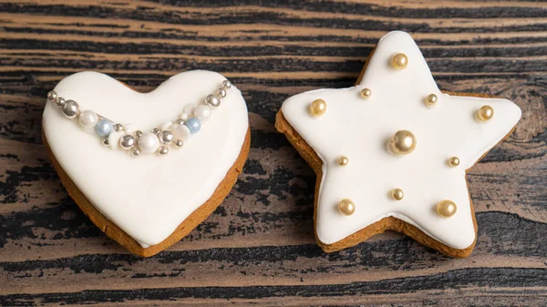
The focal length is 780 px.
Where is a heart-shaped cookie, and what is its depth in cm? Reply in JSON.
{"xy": [149, 178], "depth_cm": 26.4}
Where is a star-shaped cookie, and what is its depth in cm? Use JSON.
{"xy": [395, 151], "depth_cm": 26.8}
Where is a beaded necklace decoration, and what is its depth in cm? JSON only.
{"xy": [139, 137], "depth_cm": 26.4}
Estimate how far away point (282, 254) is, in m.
0.281
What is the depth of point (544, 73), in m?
0.299
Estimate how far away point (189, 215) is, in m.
0.267
